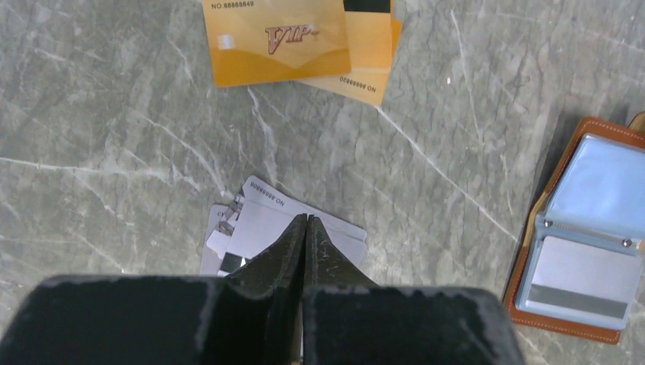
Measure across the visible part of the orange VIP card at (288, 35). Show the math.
True size ≈ 8.5 cm
Edges: (209, 43), (346, 30)
Size in the image = sqrt((346 - 209)^2 + (43 - 30)^2) = 138 px
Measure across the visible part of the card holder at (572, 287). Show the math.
True size ≈ 15.8 cm
Edges: (558, 331), (622, 126)
Size in the image = sqrt((622 - 558)^2 + (331 - 126)^2) = 215 px
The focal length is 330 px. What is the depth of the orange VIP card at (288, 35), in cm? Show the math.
Depth = focal length * true size / size in the image = 330 * 8.5 / 138 = 20.3 cm
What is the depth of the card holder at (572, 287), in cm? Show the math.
Depth = focal length * true size / size in the image = 330 * 15.8 / 215 = 24.3 cm
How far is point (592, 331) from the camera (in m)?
0.252
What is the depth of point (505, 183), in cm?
23.8
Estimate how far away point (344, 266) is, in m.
0.088
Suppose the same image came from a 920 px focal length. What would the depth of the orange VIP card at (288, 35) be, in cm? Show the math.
Depth = focal length * true size / size in the image = 920 * 8.5 / 138 = 56.7 cm
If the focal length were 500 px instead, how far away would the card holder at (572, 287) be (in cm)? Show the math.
Depth = focal length * true size / size in the image = 500 * 15.8 / 215 = 36.7 cm
